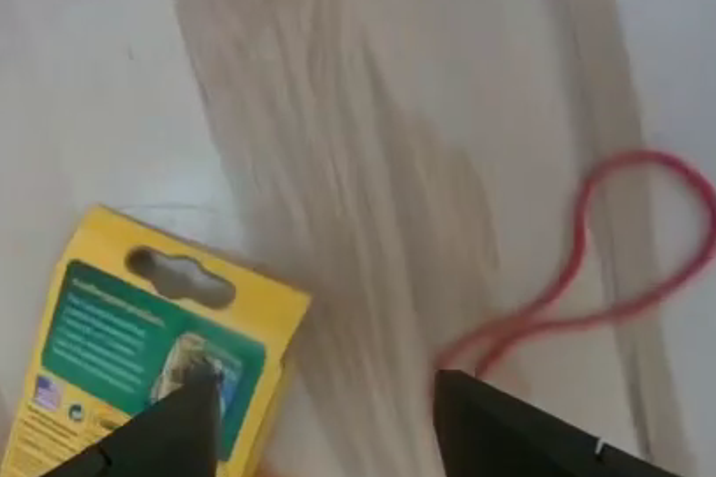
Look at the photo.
Prompt: Lateral shift needed to align the end effector with the crayon box seen at 146,379?
[a] left: 4.6 centimeters [b] right: 4.6 centimeters
Response: [a]

Prompt: what is distance of the crayon box seen at 146,379 to the camera
[a] 7.5 centimeters [b] 15.2 centimeters
Response: [b]

